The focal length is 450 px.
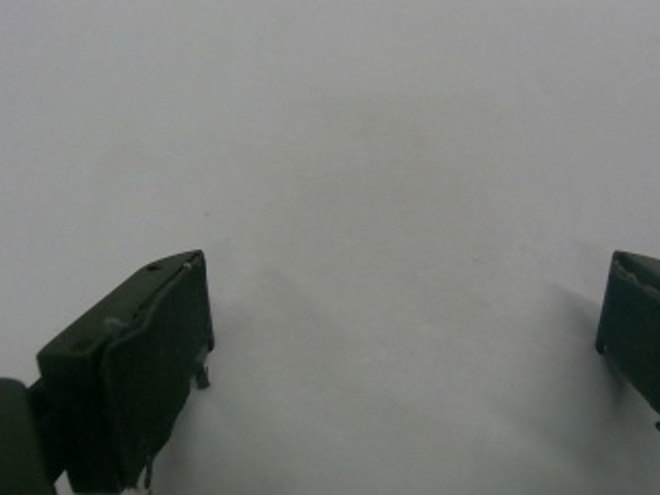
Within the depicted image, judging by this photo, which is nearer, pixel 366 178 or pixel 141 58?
pixel 366 178

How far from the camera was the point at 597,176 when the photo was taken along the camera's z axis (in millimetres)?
122

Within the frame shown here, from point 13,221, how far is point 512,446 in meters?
0.14

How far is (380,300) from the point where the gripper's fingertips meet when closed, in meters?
0.009

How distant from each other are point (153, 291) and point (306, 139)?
0.240ft

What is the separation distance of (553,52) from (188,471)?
16.2cm

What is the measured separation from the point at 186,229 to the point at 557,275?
9.7 cm

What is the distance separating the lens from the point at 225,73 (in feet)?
0.48

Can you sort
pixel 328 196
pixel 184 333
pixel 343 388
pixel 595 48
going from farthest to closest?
pixel 595 48
pixel 328 196
pixel 343 388
pixel 184 333

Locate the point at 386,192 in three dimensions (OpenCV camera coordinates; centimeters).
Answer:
(1.6, -1.5, 12.4)

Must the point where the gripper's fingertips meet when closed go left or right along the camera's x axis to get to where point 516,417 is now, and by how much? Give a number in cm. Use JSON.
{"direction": "right", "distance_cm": 2.3}

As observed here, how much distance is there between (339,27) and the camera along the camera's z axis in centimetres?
15.6

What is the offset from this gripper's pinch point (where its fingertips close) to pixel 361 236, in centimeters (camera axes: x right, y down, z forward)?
(-0.9, -0.9, 0.7)

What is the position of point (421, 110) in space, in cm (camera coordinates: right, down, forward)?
(2.8, -4.2, 13.7)

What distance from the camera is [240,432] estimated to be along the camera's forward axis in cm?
9.9

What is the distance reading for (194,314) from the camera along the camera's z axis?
0.282 feet

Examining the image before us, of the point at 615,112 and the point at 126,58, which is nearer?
the point at 615,112

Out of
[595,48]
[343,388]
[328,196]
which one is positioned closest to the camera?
[343,388]

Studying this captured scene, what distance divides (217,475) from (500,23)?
0.16 meters

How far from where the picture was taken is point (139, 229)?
0.12 m

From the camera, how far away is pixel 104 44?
0.514 ft

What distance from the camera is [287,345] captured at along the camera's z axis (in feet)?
0.35

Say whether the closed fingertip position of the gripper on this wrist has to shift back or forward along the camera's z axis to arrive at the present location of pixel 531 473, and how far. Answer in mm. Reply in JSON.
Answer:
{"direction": "back", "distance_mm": 20}

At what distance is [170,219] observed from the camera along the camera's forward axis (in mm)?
124

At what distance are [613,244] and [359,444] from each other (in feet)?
0.27

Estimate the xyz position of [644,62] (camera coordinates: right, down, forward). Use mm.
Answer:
(105, -62, 141)

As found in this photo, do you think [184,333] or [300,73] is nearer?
[184,333]
